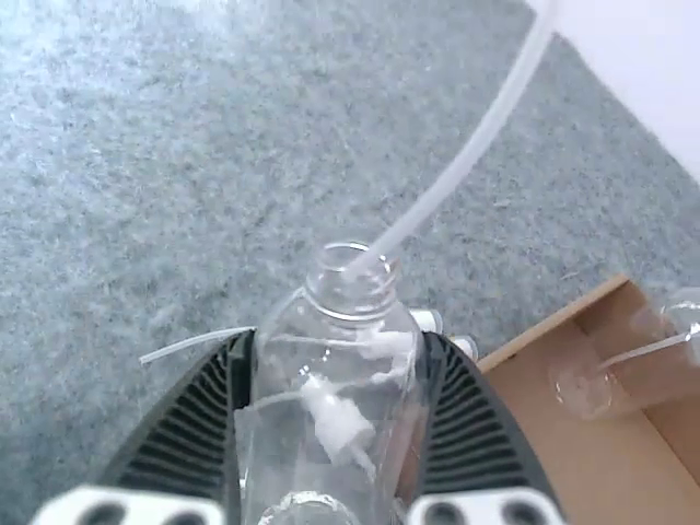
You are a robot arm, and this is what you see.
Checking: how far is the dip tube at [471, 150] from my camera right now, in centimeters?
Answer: 33.6cm.
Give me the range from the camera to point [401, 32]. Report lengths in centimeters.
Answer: 37.6cm.
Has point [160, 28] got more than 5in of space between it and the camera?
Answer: Yes.
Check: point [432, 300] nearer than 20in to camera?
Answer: Yes.
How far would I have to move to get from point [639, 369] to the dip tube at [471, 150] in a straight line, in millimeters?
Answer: 168mm.
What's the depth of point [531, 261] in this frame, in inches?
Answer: 11.9in.
